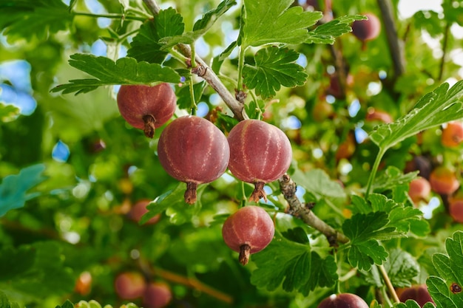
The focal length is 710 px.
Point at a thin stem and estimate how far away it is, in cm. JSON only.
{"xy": [110, 16], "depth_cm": 23.0}
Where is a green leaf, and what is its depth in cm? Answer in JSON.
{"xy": [115, 74], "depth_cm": 19.7}
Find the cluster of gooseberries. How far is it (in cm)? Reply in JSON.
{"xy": [212, 159], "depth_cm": 18.7}
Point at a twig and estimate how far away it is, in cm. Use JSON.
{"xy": [307, 212], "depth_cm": 22.3}
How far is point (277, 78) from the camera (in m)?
0.216
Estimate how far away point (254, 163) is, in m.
0.193
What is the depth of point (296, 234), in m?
0.239
